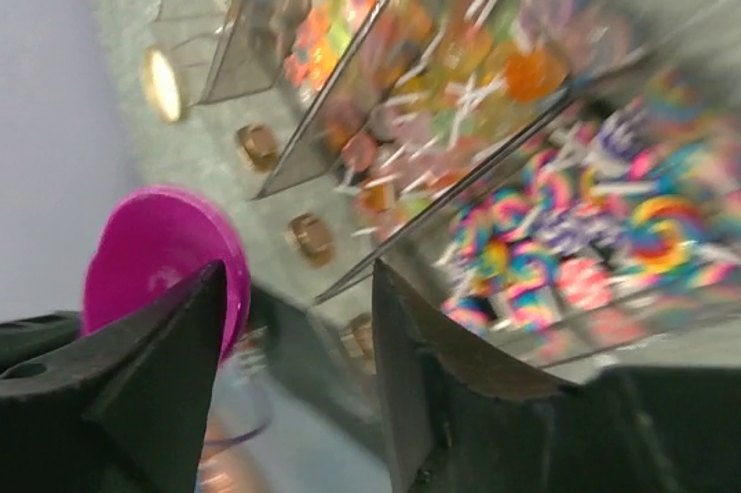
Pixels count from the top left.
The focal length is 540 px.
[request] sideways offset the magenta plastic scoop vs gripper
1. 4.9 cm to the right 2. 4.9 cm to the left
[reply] 2
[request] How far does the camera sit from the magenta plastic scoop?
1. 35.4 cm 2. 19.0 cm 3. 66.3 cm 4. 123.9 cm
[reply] 2
